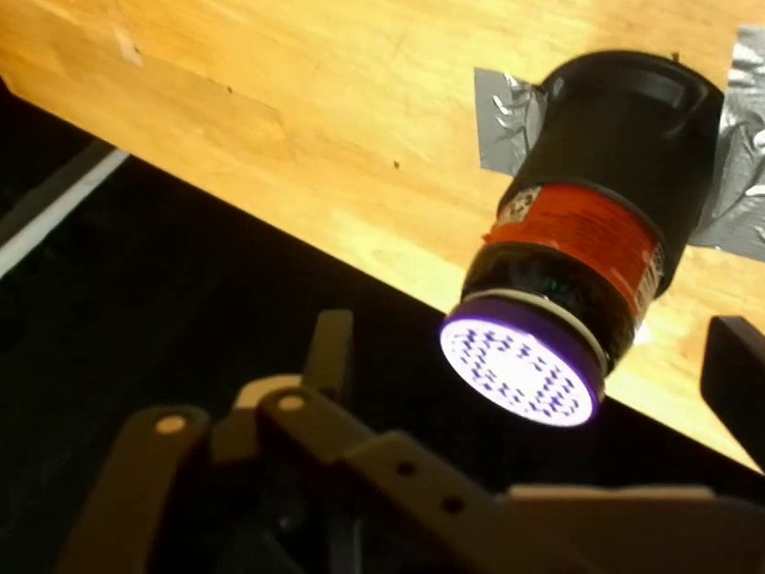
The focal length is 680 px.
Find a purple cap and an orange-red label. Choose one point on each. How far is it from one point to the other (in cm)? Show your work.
Purple cap: at (516, 352), depth ≈ 25.2 cm
Orange-red label: at (561, 218), depth ≈ 26.7 cm
Difference across the image ≈ 5.4 cm
Depth difference = 26.7 − 25.2 = 1.5 cm
Distance = √(difference across the image² + depth difference²) = √(5.4² + 1.5²) = 5.6 cm
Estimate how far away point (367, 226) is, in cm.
53.4
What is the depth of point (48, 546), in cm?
73.6
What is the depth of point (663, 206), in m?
0.281
